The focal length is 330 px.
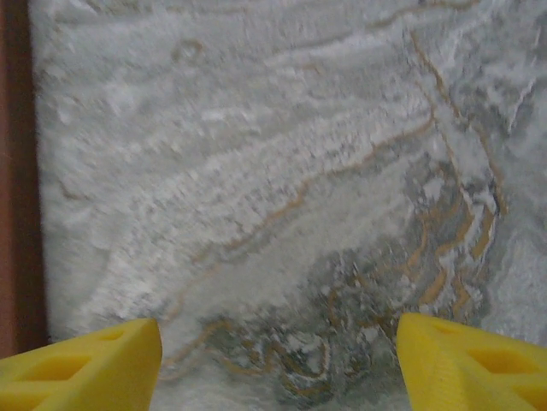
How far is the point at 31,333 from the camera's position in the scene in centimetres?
12.7

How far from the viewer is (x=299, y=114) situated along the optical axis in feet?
0.444

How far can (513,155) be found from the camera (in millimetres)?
119

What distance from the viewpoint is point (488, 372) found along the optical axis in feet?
0.201

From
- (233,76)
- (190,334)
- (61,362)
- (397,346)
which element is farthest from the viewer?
(233,76)

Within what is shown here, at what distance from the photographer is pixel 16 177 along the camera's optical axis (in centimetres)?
13.7

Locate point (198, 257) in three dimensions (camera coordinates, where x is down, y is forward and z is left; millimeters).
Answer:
(20, 129, 29)

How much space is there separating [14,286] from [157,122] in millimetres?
85

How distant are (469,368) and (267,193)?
3.39 inches

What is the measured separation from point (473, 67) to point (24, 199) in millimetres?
189

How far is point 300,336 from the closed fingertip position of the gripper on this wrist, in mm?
27

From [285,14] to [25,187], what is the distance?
0.135 metres

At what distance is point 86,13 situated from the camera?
16.5cm

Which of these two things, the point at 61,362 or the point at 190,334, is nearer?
the point at 61,362

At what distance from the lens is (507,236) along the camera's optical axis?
0.372 feet

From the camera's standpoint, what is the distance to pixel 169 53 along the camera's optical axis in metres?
0.152

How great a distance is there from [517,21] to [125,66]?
0.166 metres

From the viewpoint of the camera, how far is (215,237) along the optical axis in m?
0.130

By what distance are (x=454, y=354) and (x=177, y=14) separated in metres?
0.170

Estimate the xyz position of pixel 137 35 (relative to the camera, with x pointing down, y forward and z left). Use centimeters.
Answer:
(-8.1, 15.7, 6.5)

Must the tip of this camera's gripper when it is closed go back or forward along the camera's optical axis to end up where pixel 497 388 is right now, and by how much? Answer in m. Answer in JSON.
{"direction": "back", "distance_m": 0.037}

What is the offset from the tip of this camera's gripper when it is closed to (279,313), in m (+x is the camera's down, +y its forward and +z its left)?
(0.003, 0.027, -0.001)

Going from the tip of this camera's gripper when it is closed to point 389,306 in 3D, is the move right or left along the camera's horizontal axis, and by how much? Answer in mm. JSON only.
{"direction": "right", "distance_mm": 39}

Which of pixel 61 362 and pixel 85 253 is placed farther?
pixel 85 253

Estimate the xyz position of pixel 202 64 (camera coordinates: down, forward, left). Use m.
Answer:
(-0.063, 0.148, 0.032)

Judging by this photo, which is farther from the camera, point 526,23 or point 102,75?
point 102,75

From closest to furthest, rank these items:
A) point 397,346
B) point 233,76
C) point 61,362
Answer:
point 61,362 → point 397,346 → point 233,76
